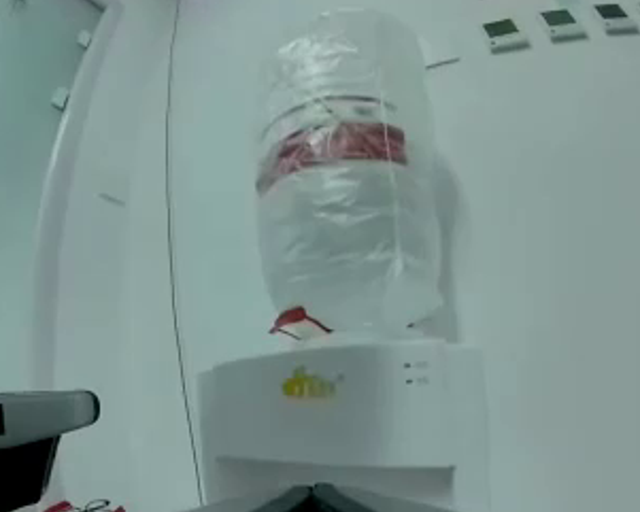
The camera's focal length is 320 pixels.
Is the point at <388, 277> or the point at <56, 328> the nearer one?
point at <388, 277>
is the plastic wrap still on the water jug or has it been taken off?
still on
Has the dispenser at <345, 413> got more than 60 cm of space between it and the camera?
No
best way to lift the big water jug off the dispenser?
two hands, keep it steady
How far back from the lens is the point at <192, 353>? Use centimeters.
72.7
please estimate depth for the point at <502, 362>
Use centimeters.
46.6
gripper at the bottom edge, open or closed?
looks closed
